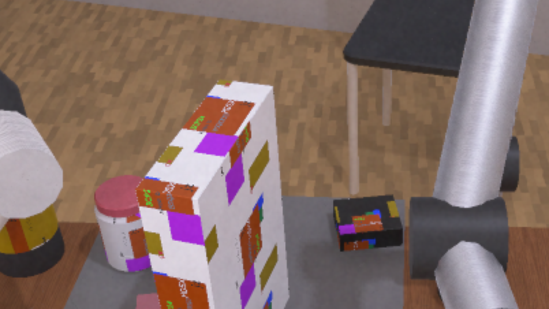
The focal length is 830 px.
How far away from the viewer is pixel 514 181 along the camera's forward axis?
0.822 m

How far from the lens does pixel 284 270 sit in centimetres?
93.4

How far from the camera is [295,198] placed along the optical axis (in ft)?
3.680

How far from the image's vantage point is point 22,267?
1019mm

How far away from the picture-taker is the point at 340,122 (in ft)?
9.008

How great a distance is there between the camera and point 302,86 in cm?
295.0

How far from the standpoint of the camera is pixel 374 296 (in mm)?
961
